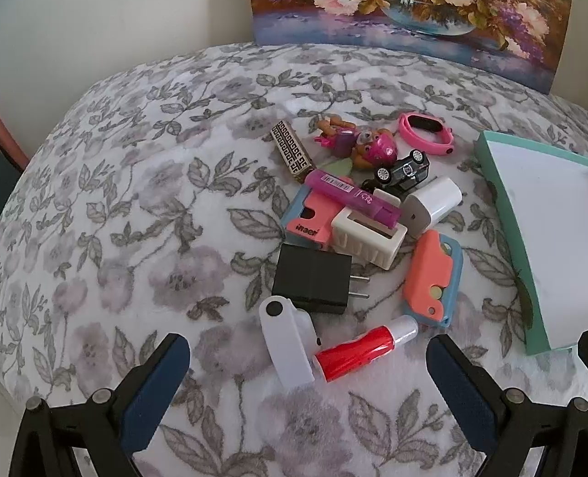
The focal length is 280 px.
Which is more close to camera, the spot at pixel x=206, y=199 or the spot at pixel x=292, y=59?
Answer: the spot at pixel x=206, y=199
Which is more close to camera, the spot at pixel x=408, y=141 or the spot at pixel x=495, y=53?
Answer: the spot at pixel x=408, y=141
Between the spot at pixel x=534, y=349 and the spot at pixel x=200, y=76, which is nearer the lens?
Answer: the spot at pixel x=534, y=349
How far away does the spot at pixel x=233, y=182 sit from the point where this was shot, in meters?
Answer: about 0.270 m
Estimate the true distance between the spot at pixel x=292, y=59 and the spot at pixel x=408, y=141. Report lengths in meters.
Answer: about 0.258 m
